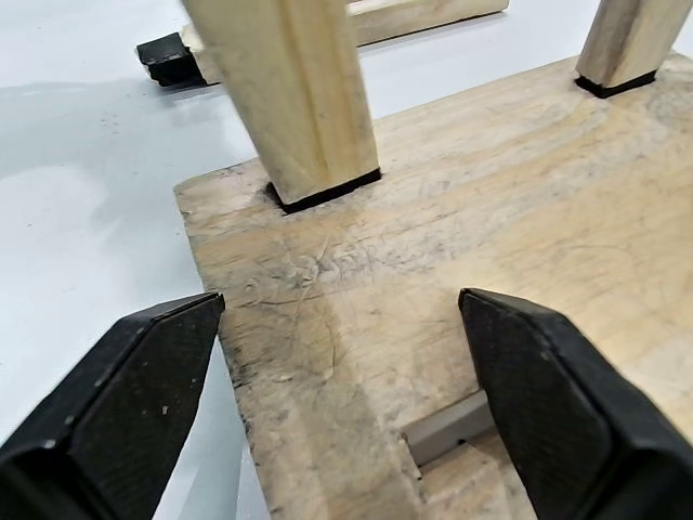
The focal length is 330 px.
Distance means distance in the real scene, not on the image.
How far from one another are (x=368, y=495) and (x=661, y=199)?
14.1cm

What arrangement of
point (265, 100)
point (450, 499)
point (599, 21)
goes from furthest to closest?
1. point (599, 21)
2. point (265, 100)
3. point (450, 499)

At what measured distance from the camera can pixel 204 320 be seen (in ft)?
0.29

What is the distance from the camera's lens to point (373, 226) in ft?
0.39

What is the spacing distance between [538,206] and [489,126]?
0.05 meters

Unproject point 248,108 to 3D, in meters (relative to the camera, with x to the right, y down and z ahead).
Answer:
(-0.029, -0.054, 0.103)

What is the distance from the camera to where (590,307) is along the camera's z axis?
0.10m

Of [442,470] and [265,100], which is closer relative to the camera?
[442,470]

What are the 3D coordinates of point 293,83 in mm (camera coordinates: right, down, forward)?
(-15, -61, 102)

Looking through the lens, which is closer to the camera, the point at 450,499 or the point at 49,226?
the point at 450,499

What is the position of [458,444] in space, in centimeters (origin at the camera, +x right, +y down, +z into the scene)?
(2.9, 4.1, 8.2)

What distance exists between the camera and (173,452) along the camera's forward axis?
0.07 meters

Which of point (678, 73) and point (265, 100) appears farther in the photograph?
point (678, 73)

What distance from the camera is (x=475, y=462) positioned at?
3.14 inches

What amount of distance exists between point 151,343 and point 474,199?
114mm

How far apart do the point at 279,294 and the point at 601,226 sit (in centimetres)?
11.2

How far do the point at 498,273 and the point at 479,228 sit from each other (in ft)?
0.06

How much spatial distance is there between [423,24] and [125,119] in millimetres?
205

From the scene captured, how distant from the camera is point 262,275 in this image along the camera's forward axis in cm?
11.2

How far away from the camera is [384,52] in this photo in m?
0.22

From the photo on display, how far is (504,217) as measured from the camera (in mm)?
118

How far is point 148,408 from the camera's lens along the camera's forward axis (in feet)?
0.21

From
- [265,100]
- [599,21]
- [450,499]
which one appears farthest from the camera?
[599,21]
